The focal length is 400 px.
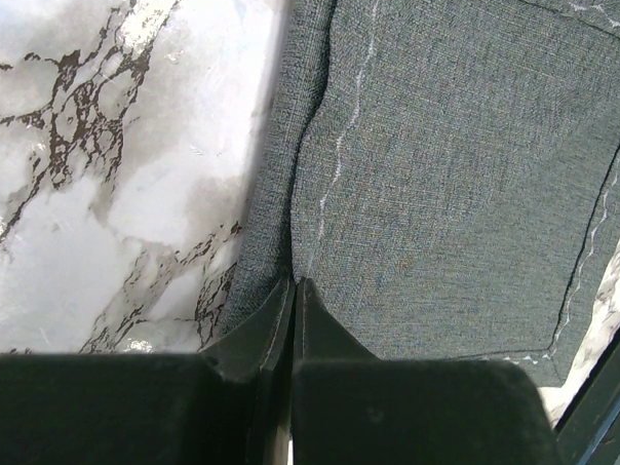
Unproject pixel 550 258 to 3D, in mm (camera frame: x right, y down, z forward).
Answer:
(146, 16, 240)

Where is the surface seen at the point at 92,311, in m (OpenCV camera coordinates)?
(-0.073, 0.027, 0.135)

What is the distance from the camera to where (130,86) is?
0.403 feet

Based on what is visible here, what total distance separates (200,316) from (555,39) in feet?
0.669

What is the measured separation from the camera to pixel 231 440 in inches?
1.98

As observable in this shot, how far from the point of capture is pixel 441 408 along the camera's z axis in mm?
30

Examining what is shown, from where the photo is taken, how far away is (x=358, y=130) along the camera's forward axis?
6.20 inches

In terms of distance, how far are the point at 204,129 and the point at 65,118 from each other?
4.1 cm

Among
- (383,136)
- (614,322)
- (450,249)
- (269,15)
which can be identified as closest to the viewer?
(269,15)

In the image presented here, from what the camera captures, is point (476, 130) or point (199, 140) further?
point (476, 130)

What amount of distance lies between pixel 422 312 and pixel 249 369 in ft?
0.502

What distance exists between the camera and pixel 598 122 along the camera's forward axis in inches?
8.83

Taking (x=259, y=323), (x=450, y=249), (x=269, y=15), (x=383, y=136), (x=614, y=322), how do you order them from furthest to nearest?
(x=614, y=322)
(x=450, y=249)
(x=383, y=136)
(x=269, y=15)
(x=259, y=323)

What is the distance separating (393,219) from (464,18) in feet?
0.290

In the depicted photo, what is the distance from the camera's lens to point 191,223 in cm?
14.2

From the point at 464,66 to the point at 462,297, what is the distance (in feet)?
0.378

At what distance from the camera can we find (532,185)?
8.42 inches

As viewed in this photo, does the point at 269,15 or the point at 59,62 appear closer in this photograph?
the point at 59,62

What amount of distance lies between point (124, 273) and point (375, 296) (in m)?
0.106

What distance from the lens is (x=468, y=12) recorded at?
0.166 meters

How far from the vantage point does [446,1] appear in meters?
0.160

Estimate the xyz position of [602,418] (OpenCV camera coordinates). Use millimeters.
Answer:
(259, 165, 348)
